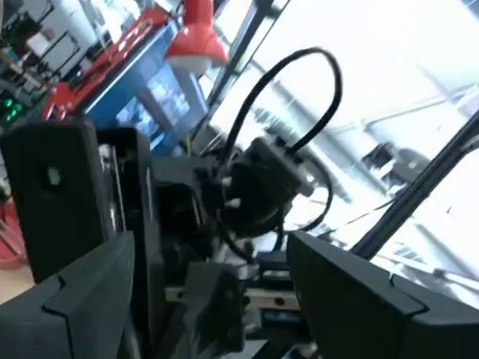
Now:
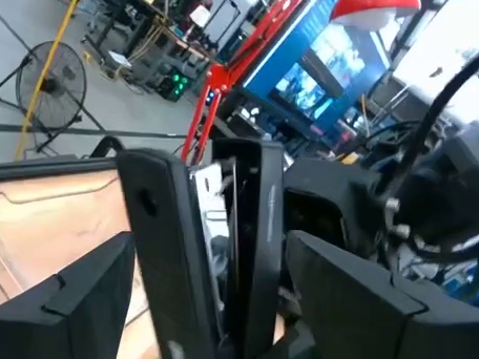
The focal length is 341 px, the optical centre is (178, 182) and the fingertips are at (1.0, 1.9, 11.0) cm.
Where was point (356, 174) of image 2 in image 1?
[198, 162]
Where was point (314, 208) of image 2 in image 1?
[169, 198]
